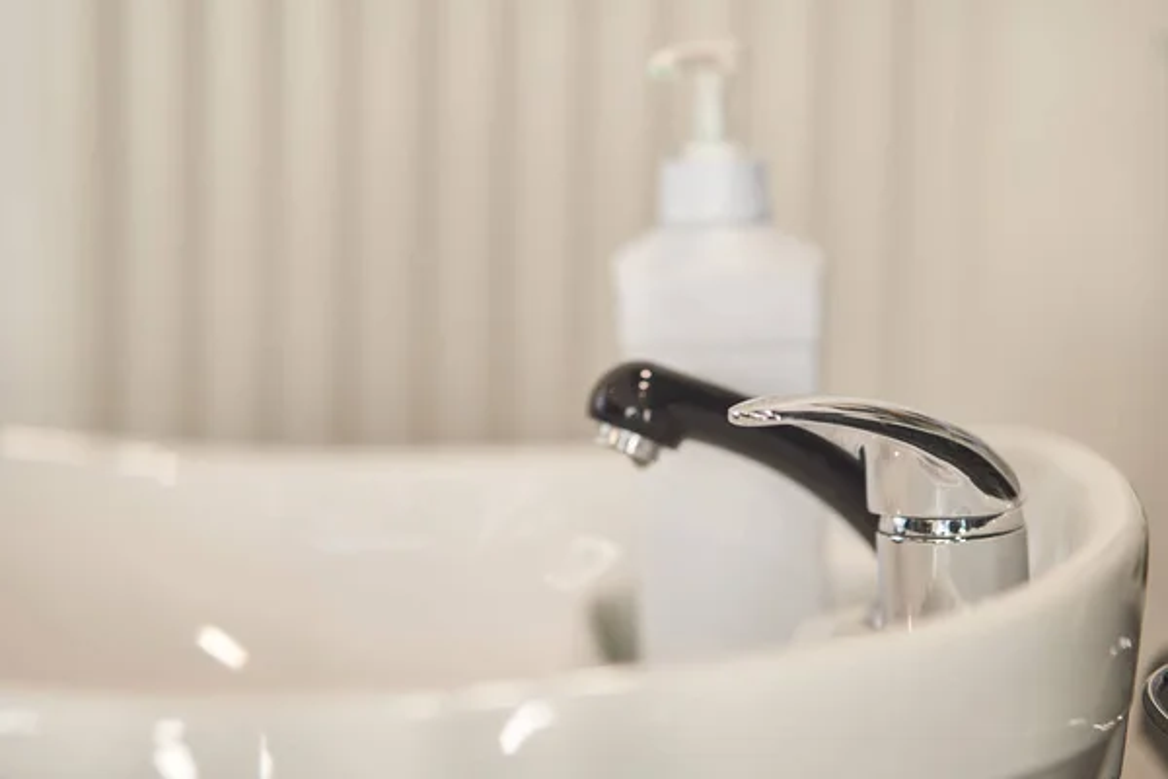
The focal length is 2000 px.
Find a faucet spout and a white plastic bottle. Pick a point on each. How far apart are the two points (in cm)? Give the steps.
Faucet spout: pixel (703, 419), depth ≈ 68.4 cm
White plastic bottle: pixel (738, 345), depth ≈ 72.8 cm
Difference across the image ≈ 3.0 cm
Depth difference = 72.8 − 68.4 = 4.4 cm
Straight-line distance = √(difference across the image² + depth difference²) = √(3.0² + 4.4²) = 5.3 cm
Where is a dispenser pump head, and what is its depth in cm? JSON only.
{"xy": [709, 145], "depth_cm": 74.5}
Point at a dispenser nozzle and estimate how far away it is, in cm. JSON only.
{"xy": [703, 80], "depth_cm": 76.5}
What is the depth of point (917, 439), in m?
0.582
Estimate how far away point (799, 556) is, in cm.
72.7
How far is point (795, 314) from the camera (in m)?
0.726
